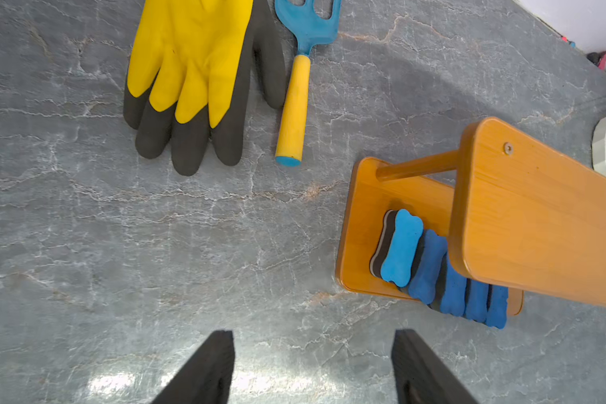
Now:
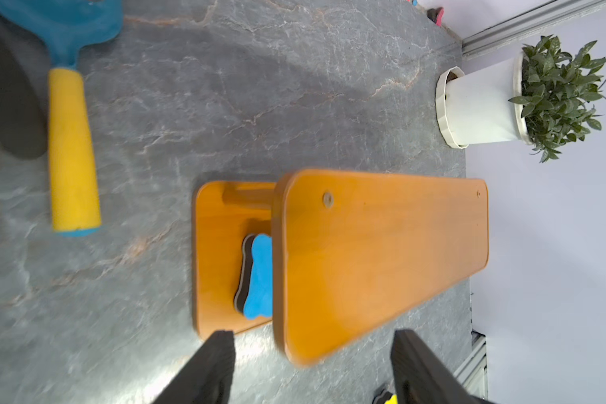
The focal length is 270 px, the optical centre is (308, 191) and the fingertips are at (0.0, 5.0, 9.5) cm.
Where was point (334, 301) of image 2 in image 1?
[501, 238]
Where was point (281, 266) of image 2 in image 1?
[467, 183]
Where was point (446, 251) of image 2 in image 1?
out of view
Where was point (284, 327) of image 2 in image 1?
[464, 231]
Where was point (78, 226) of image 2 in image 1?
[292, 155]
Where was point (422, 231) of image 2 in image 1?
[591, 227]
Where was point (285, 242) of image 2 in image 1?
[473, 166]
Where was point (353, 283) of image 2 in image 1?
[520, 233]
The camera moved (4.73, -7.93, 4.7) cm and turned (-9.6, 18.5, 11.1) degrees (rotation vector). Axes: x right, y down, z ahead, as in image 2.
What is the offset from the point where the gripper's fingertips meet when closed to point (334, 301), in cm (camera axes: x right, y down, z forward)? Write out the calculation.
In image 1: (501, 238)
Lens distortion: small
With the camera's turn undone = (501, 238) rotated by (9.6, -18.5, -11.1) degrees = (391, 164)
Parallax in y = 164 − 301 = -137 px
Pixels from centre = 164 − 191 = -27 px
Depth = (focal length × move down − pixels from centre × move ahead) / parallax = (270 × (-7.93) − (-27) × 4.7) / (-137) = (-2141.1 − (-126.9)) / (-137) = -2014.2 / (-137) = 14.7 cm
Right of the camera ≈ 1.4 cm
Down from the camera ≈ 5.6 cm
From the fingertips = (right, down, depth) − fingertips = (1.4, 5.6, 14.7) − (0.0, 5.0, 9.5) = (1.4, 0.6, 5.2) cm
If I closed now, would that point be between the fingertips? no
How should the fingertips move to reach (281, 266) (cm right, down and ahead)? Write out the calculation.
In image 1: (467, 183)
Lens distortion: small
With the camera's turn undone = (467, 183) rotated by (9.6, -18.5, -11.1) degrees = (360, 121)
Parallax in y = 121 − 266 = -145 px
Pixels from centre = 121 − 191 = -70 px
Depth = (focal length × move down − pixels from centre × move ahead) / parallax = (270 × (-7.93) − (-70) × 4.7) / (-145) = (-2141.1 − (-329)) / (-145) = -1812.1 / (-145) = 12.5 cm
Right of the camera ≈ -1.3 cm
Down from the camera ≈ 3.2 cm
From the fingertips = (right, down, depth) − fingertips = (-1.3, 3.2, 12.5) − (0.0, 5.0, 9.5) = (-1.3, -1.8, 3.0) cm
If I closed now, would that point be between the fingertips? no
